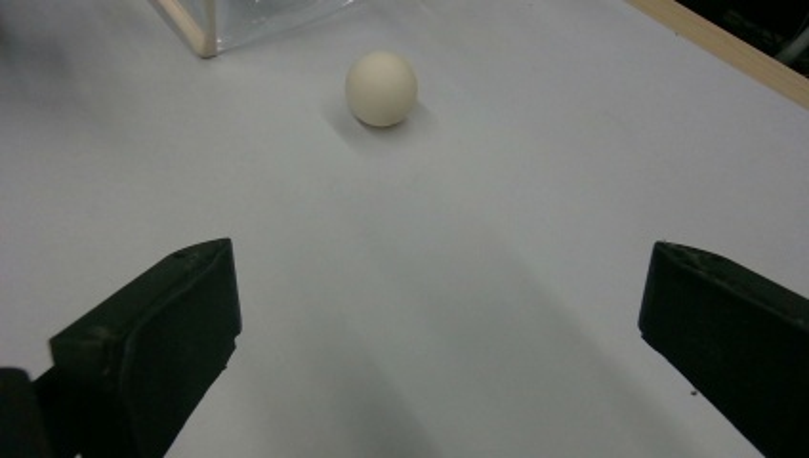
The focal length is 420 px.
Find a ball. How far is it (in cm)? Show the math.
Location: (380, 88)
Edge pixels: (381, 52), (381, 126)
Span in the image = 126 - 52 = 74 px
Physical span: about 3.8 cm
Depth = focal length * physical span / span in the image = 420 * 3.8 / 74 = 21.6 cm
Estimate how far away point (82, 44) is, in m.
0.251
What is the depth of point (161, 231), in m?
0.188
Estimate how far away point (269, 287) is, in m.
0.179
